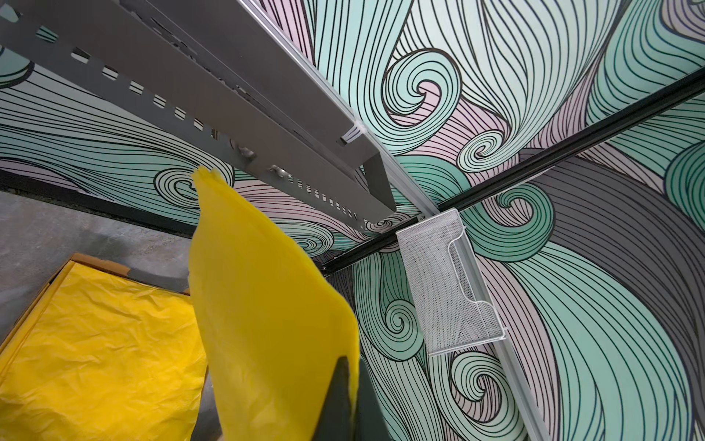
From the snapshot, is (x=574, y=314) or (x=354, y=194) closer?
(x=354, y=194)

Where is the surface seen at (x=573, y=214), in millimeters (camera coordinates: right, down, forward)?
(465, -21, 508)

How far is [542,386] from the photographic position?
1.548 feet

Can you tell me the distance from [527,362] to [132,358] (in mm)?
678

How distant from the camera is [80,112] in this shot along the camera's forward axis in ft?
1.046

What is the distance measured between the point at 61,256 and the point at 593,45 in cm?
80.7

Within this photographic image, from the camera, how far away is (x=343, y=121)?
0.347 meters

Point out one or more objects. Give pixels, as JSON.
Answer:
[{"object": "yellow napkin", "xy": [267, 306]}]

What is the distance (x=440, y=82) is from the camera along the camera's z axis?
365 mm

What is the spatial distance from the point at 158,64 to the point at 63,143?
0.342 meters

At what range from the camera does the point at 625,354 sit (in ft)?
1.375

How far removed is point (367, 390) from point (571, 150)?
25.88 inches

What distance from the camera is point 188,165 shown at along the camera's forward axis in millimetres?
421

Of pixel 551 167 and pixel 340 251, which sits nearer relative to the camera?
pixel 551 167

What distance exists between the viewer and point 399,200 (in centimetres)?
61.4

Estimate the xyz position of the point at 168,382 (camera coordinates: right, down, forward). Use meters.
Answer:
(-0.255, 0.209, 0.350)

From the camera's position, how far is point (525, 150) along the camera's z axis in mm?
530

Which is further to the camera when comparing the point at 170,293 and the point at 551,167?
the point at 551,167
